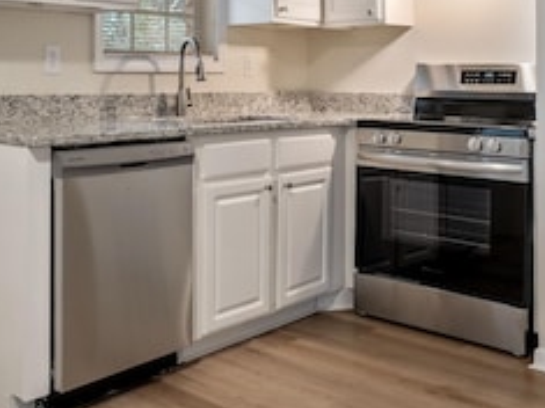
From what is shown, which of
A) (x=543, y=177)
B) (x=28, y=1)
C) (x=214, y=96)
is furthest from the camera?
(x=214, y=96)

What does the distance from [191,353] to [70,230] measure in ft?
2.97

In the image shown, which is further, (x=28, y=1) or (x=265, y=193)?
(x=265, y=193)

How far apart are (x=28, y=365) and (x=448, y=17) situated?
9.08ft

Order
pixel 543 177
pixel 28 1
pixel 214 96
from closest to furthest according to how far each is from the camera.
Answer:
pixel 28 1, pixel 543 177, pixel 214 96

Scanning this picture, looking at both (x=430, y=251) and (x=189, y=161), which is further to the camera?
(x=430, y=251)

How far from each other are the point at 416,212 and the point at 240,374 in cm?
116

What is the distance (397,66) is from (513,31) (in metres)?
0.65

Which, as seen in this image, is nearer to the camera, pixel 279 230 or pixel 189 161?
pixel 189 161

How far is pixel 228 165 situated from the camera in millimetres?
3073

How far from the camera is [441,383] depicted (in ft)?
9.97

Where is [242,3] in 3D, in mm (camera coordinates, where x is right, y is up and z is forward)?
(-163, 1060, 3846)

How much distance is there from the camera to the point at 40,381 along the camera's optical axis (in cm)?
241

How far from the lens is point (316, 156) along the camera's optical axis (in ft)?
11.7

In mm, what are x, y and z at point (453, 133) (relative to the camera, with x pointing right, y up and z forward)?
(759, 320, 3363)

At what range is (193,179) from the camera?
290 centimetres

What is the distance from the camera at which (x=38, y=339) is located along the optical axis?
7.81ft

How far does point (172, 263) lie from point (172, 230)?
123 millimetres

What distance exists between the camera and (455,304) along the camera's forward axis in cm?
349

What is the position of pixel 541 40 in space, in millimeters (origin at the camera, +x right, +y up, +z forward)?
(1043, 661, 3096)

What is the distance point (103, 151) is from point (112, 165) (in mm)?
72

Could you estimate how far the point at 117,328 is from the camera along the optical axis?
8.64ft

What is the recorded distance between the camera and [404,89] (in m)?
4.22
